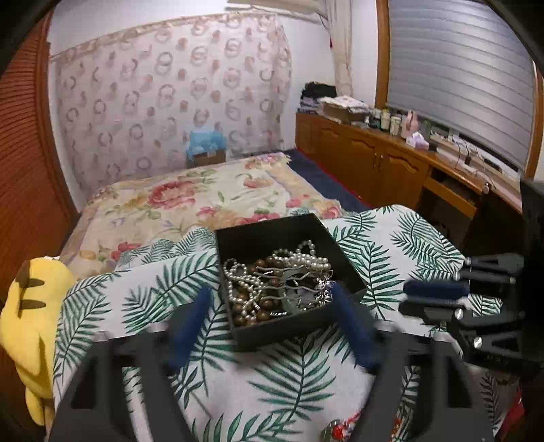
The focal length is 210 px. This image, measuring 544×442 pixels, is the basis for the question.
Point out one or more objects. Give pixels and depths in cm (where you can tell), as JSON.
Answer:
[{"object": "silver hair comb", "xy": [289, 279], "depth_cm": 23.1}, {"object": "yellow plush toy", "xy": [31, 320]}, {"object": "palm-leaf cloth", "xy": [289, 384], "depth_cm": 15.6}, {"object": "floral bedspread", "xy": [190, 200], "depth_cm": 95.8}, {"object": "black open box", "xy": [258, 234], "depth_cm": 25.8}]

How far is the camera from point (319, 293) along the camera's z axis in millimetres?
226

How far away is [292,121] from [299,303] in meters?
2.259

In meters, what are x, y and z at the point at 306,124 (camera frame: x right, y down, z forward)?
(0.356, -1.101, 1.944)

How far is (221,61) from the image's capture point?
1394mm

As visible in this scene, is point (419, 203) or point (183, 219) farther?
point (419, 203)

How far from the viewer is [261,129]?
1946 mm

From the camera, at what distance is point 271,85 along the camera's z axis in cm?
169.2

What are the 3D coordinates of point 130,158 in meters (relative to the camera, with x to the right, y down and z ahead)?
(-1.320, -0.682, 1.534)

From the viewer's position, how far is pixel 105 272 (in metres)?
0.550

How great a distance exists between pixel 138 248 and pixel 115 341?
2.369 ft

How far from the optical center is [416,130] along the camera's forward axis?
1.146 metres

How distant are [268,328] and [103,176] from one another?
217.0 cm

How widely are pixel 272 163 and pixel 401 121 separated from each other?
111.2cm

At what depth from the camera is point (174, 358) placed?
0.063 m

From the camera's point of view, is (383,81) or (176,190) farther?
(383,81)

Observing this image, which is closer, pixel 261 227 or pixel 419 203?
pixel 261 227

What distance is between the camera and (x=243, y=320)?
19.5 cm
